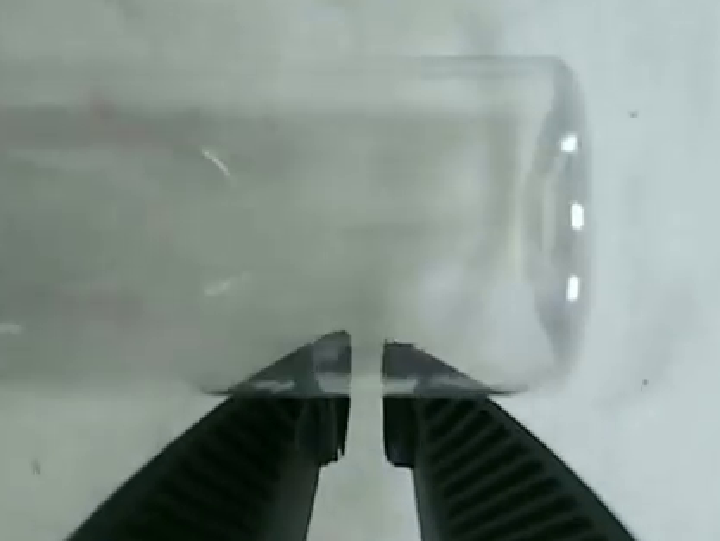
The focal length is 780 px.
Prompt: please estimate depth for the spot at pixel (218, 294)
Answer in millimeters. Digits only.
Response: 128

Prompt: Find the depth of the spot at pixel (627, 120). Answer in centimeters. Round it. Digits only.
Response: 12

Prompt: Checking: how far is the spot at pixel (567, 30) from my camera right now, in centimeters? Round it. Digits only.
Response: 11

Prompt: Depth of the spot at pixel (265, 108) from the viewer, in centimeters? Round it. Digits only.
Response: 12

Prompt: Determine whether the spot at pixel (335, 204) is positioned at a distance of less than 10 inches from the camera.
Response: Yep.

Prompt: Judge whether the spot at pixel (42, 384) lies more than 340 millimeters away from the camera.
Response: Nope.

